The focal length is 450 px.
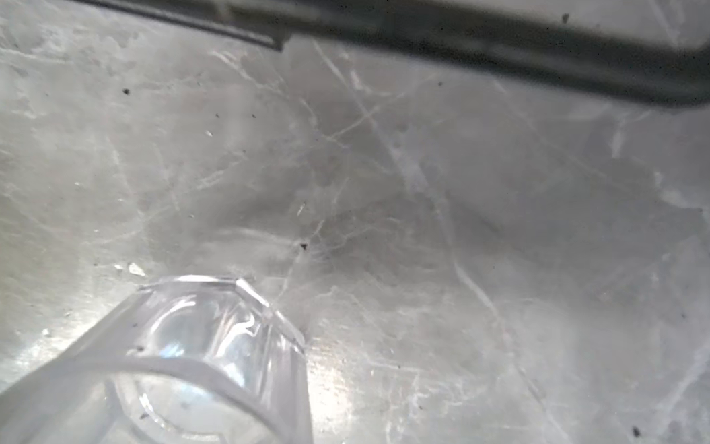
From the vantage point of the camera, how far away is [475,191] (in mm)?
162

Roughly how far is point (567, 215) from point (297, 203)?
0.308 feet

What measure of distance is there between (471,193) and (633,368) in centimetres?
8.8

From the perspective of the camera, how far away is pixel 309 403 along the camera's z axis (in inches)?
6.64

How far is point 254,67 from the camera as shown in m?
0.151

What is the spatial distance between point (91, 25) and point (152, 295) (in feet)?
0.287

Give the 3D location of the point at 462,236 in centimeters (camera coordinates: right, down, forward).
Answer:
(3.8, 0.5, 16.4)

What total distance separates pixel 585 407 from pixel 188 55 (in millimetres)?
186

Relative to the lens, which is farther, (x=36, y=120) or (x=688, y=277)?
(x=688, y=277)

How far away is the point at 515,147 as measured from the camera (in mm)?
161

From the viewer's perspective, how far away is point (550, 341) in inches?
6.76

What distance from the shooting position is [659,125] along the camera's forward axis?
0.164 meters

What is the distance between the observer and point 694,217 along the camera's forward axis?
0.169 meters

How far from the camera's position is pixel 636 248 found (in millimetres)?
169

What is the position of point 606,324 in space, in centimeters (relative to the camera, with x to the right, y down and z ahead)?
(9.1, 3.6, 17.2)

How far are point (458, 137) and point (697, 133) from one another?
0.080 m

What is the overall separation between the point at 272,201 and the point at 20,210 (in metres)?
0.090

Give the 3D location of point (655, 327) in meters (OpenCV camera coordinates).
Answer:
(0.109, 0.037, 0.174)

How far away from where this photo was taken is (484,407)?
174 mm

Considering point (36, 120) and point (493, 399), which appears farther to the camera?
point (493, 399)
